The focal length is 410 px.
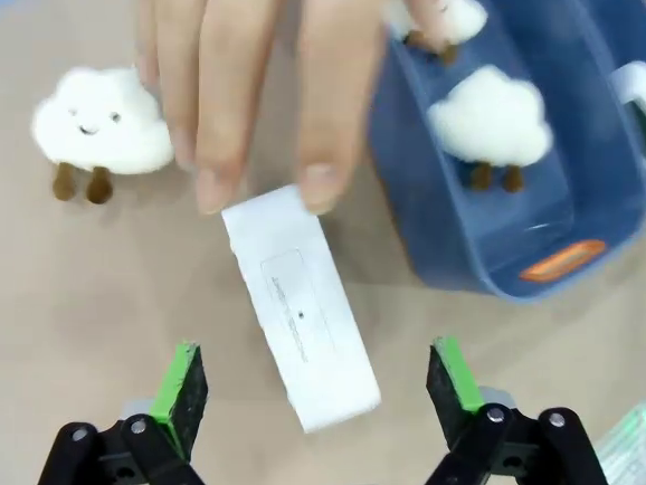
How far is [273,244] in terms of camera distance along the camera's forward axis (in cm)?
20.7

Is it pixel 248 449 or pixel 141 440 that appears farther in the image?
pixel 248 449

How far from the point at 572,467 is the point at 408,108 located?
194mm

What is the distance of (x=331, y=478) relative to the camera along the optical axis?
0.887 feet

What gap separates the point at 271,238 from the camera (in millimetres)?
207

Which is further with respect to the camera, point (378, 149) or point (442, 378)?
point (378, 149)

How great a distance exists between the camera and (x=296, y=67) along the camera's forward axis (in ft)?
0.962

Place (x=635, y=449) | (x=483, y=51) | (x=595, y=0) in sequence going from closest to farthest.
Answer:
(x=483, y=51), (x=595, y=0), (x=635, y=449)

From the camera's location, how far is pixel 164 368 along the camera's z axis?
253 mm

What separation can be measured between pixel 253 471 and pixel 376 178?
0.235m

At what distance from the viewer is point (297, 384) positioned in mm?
203

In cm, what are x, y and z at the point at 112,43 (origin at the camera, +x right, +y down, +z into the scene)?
(-16.4, -15.6, 26.0)

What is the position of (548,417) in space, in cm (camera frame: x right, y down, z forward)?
(6.2, 4.8, 9.2)

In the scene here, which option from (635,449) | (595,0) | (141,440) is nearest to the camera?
(141,440)

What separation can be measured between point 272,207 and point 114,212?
125mm

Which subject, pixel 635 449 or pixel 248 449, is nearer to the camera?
pixel 248 449

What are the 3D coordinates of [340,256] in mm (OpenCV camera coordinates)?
(12, 10, 288)

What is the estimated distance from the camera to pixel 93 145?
218mm

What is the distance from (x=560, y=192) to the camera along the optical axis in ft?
1.095

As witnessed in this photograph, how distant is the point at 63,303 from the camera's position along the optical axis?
0.787 feet

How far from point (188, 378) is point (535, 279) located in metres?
0.220

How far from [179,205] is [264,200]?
8.7cm

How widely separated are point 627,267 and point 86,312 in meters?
0.519
